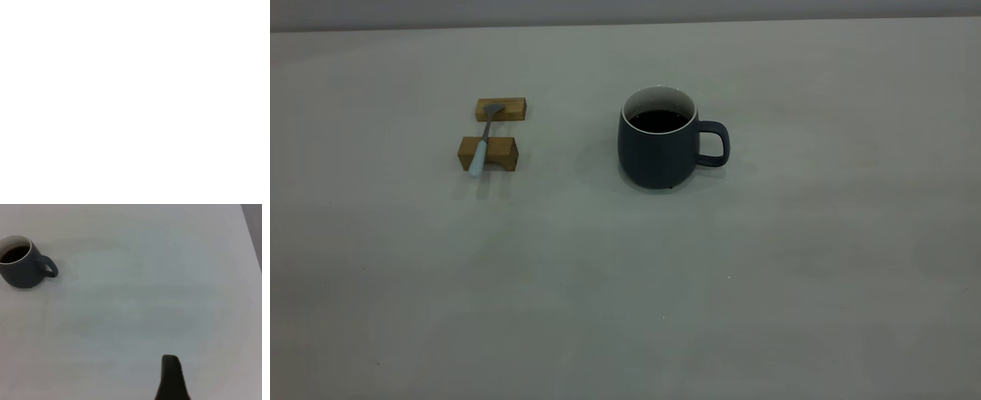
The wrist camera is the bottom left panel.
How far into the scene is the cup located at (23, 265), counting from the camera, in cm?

about 50.3 centimeters

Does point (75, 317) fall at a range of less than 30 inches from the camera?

yep

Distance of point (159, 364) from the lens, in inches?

about 18.7 inches

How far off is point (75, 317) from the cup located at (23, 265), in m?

about 0.146 meters

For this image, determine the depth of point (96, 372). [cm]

about 46.6 centimeters

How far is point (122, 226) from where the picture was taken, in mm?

about 649 millimeters

